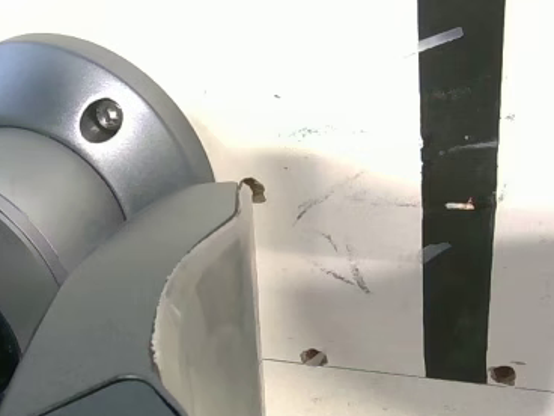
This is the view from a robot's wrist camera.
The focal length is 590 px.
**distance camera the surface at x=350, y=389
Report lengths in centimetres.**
22.0 cm

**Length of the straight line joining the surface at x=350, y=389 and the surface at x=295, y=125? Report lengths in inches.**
4.2 in

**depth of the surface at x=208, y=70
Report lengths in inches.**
6.8 in

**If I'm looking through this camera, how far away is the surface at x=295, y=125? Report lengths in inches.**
6.9 in

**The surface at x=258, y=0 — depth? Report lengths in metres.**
0.160 m

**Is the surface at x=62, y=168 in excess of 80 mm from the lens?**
yes

